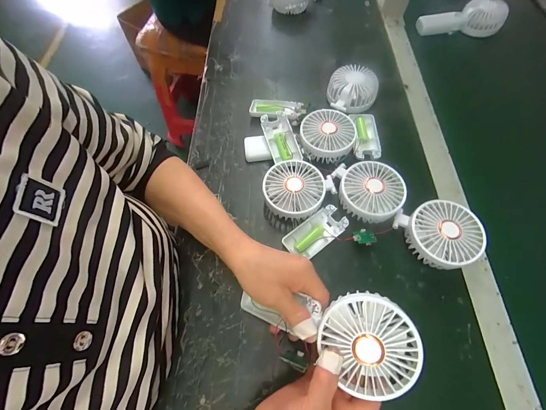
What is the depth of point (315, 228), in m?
0.36
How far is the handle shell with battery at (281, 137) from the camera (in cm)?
42.2
